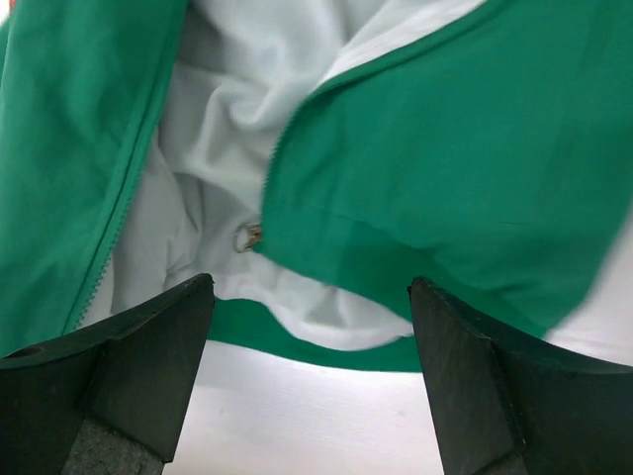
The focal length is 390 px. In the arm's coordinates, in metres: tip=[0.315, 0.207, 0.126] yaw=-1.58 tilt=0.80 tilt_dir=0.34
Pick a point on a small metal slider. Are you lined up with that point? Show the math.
Small metal slider: pixel (247, 235)
Spot straight below the gripper: (365, 249)
Error right in the picture ≈ -0.092 m
Error up in the picture ≈ 0.002 m
Picture right, in the arm's axes = (cos(yaw), sin(yaw)) = (cos(-1.58), sin(-1.58)) = (-0.009, -1.000)
Picture up, in the arm's axes = (-sin(yaw), cos(yaw)) = (1.000, -0.009)
Move = error right * picture right + error up * picture up = -0.092 * (-0.009, -1.000) + 0.002 * (1.000, -0.009) = (0.003, 0.092) m
Goal = tip + move = (0.315, 0.207) + (0.003, 0.092) = (0.318, 0.299) m
Length of the move = sqrt(0.003^2 + 0.092^2) = 0.092 m
Lined up (within 0.02 m)? 0.092 >= 0.02, so no
